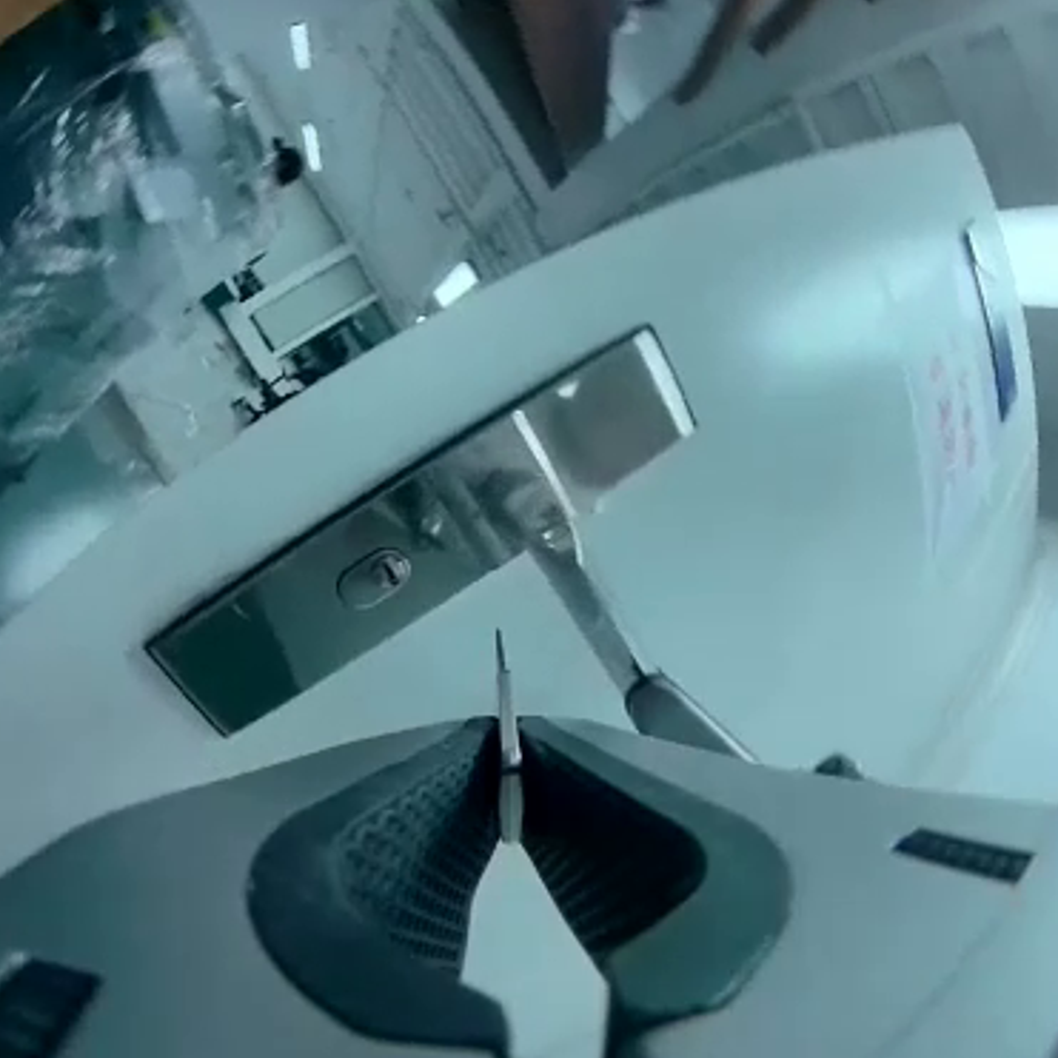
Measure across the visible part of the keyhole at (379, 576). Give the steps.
Actual size ~ 4.1 cm
Edges: (345, 602), (406, 556)
Size in the image = sqrt((406 - 345)**2 + (602 - 556)**2) = 76 px
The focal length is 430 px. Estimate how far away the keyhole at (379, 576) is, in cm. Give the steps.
Depth = focal length * actual size / size in the image = 430 * 4.1 / 76 = 23.2 cm
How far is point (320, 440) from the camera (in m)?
0.202
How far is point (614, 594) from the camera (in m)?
0.273
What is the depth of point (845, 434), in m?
0.322
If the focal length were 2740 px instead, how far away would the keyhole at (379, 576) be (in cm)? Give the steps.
Depth = focal length * actual size / size in the image = 2740 * 4.1 / 76 = 147.8 cm
